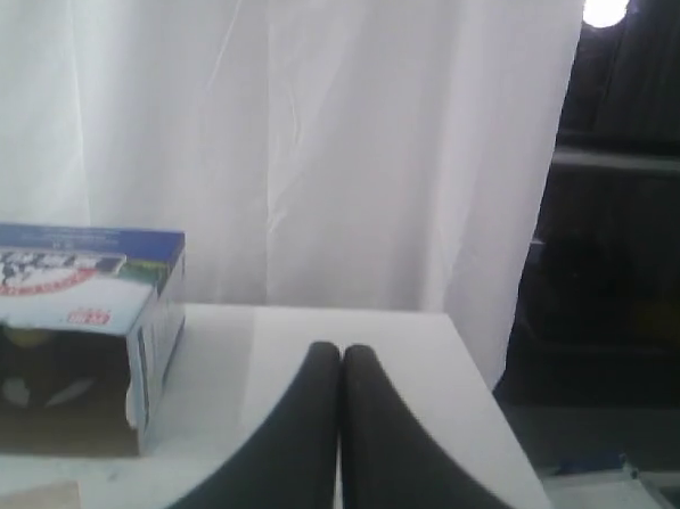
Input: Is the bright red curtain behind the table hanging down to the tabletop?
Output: The curtain behind the table is white, not red, and it hangs down to about the table's far edge.
Input: In this image, which is closer: the point at [24, 335] or the spot at pixel [165, 241]?
Output: point at [24, 335]
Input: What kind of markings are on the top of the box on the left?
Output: Colourful printed graphics with red lettering
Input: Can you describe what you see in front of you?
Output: I see a white table with a printed, open-fronted cardboard box on the left, a white curtain behind it, a dark area on the right, and my black gripper fingers at the bottom.
Input: Please report the distance between the lens and the spot at pixel [280, 194]. Use centimeters. A rough figure will do.
Output: 80
Input: The spot at pixel [506, 326] or the spot at pixel [269, 37]: which one is nearer the camera?
Output: spot at pixel [269, 37]
Input: How much distance separates the camera from the box at [82, 273] in centimeters? A rough figure will do.
Output: 55
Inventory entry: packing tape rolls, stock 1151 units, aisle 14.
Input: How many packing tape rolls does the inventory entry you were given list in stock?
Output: 1151 units
